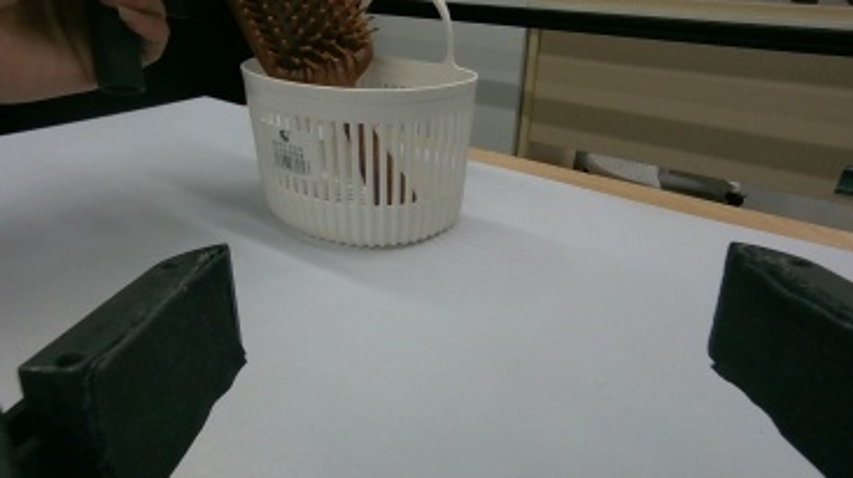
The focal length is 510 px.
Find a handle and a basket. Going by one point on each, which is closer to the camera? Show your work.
Handle: at (450, 57), depth ≈ 33.6 cm
Basket: at (360, 145), depth ≈ 28.5 cm
Depths: 28.5 < 33.6
Closer: basket
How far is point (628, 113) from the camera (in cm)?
137.8
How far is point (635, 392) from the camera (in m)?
0.215
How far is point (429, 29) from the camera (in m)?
1.576
